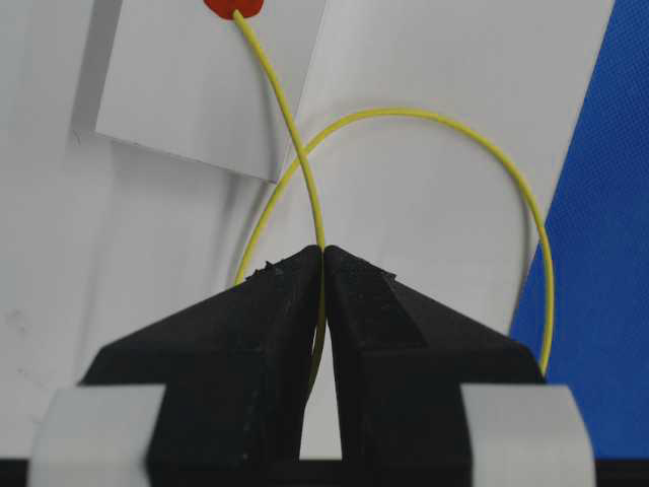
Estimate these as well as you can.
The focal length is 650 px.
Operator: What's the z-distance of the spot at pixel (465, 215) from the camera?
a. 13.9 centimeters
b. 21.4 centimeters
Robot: b
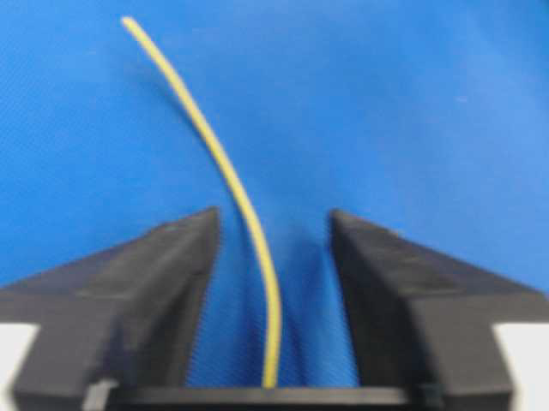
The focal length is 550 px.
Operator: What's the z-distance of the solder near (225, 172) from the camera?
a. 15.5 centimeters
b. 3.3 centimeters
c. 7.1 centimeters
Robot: a
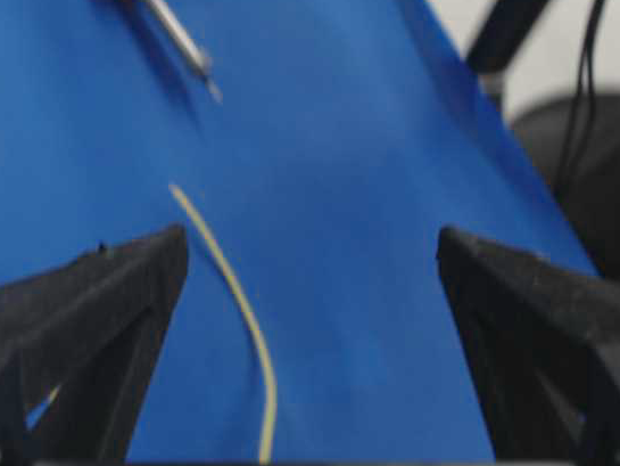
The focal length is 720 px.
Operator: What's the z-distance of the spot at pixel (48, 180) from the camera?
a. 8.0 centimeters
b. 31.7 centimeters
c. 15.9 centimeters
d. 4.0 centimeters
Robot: b
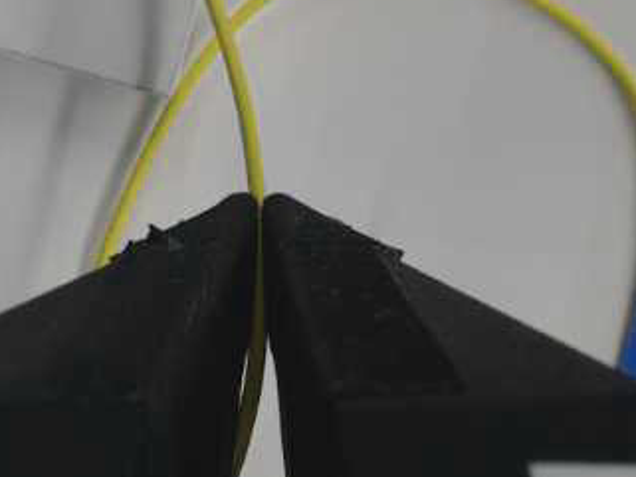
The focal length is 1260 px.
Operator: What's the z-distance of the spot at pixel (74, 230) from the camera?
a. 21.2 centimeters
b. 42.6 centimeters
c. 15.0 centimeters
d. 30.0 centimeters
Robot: a
